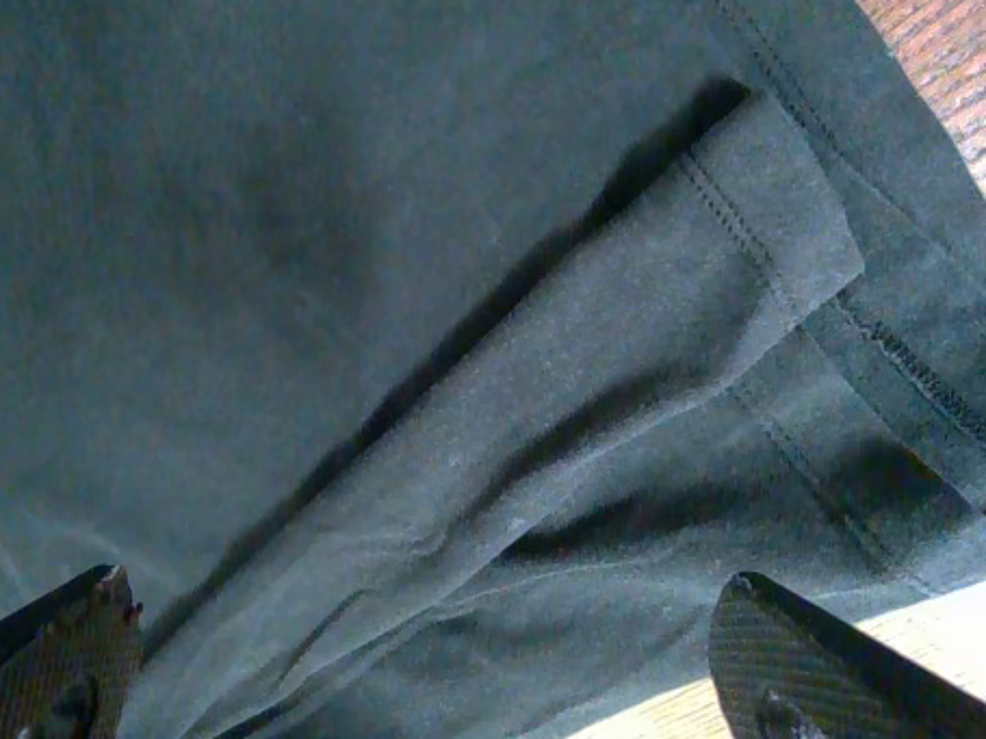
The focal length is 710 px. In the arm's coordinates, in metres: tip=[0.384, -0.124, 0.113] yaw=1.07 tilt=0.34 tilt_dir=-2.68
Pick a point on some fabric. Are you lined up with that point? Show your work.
Fabric: pixel (438, 302)
Going straight down, the gripper lands at: (539, 376)
Offset right in the image ≈ -0.031 m
Offset up in the image ≈ 0.019 m
Image right, in the arm's axes = (cos(yaw), sin(yaw)) = (cos(1.07), sin(1.07)) = (0.480, 0.877)
Image up, in the arm's axes = (-sin(yaw), cos(yaw)) = (-0.877, 0.480)
Move = offset right × image right + offset up × image up = -0.031 × (0.480, 0.877) + 0.019 × (-0.877, 0.480) = (-0.032, -0.018) m
Goal = tip + move = (0.384, -0.124) + (-0.032, -0.018) = (0.352, -0.142) m
Distance to move = √((-0.032)² + (-0.018)²) = 0.037 m
Lined up (within 0.02 m)? 0.037 ≥ 0.02, so no
